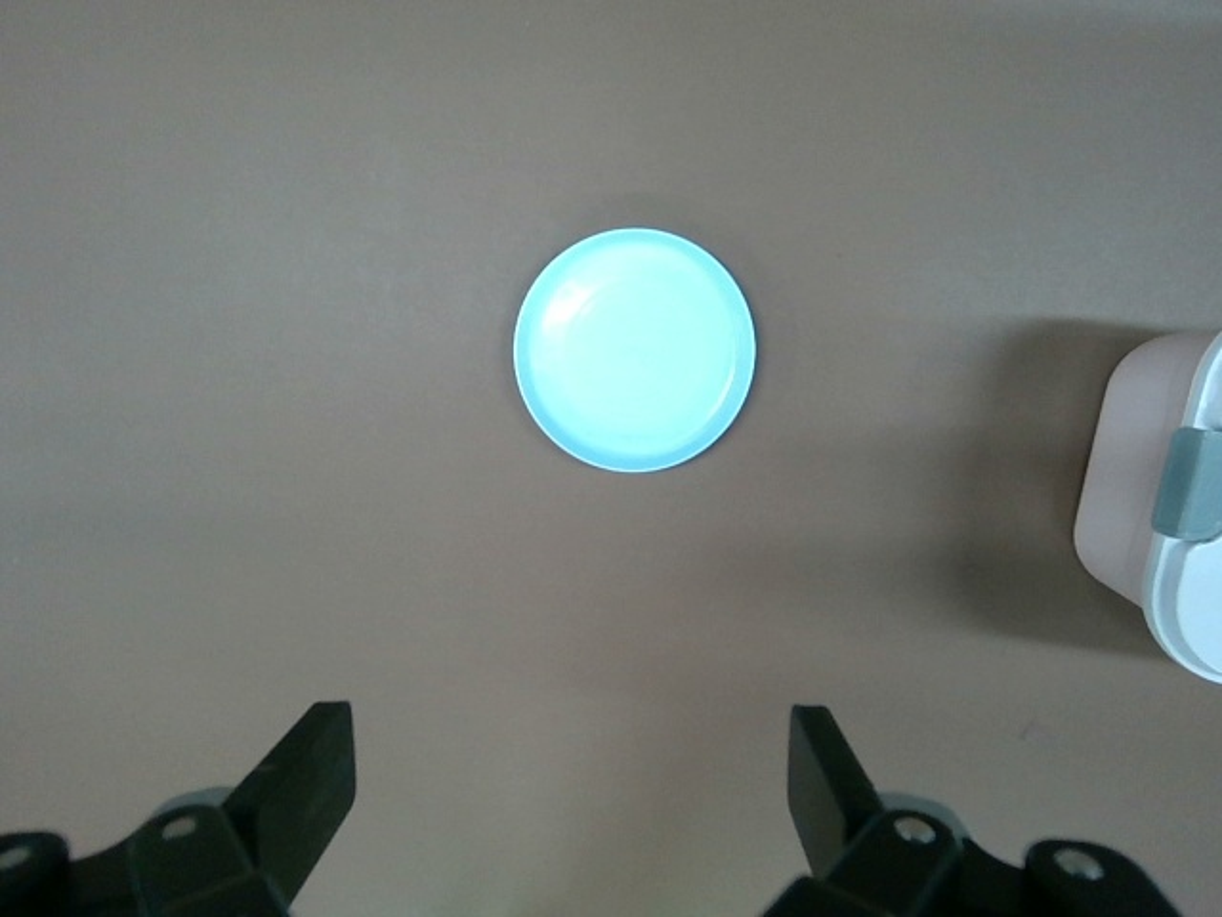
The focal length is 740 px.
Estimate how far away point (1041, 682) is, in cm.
60.7
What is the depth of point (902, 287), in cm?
56.8
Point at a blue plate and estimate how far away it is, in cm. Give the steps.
Location: (636, 348)
Edges: (635, 228), (635, 472)
Size in pixels = 472 − 228 = 244 px
Real size ≈ 18.7 cm
Depth = focal length × real size ÷ size in pixels = 740 × 18.7 ÷ 244 = 56.7 cm
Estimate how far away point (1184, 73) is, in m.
0.534
